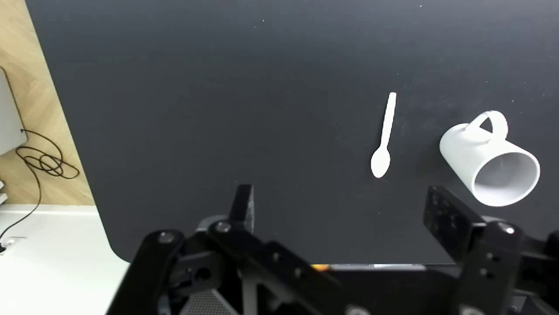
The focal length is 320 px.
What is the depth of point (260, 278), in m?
0.09
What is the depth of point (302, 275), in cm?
8.5
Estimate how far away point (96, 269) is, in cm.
127.1
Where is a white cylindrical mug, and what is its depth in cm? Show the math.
Location: (495, 167)
Edges: (463, 123), (521, 199)
Span in pixels = sqrt((521 - 463)^2 + (199 - 123)^2) = 96 px
Actual span: about 13.4 cm
Depth = focal length * actual span / span in pixels = 320 * 13.4 / 96 = 44.7 cm
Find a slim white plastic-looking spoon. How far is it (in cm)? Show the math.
Location: (381, 155)
Edges: (377, 177), (391, 92)
Span in pixels = sqrt((391 - 377)^2 + (177 - 92)^2) = 86 px
Actual span: about 15.0 cm
Depth = focal length * actual span / span in pixels = 320 * 15.0 / 86 = 55.8 cm
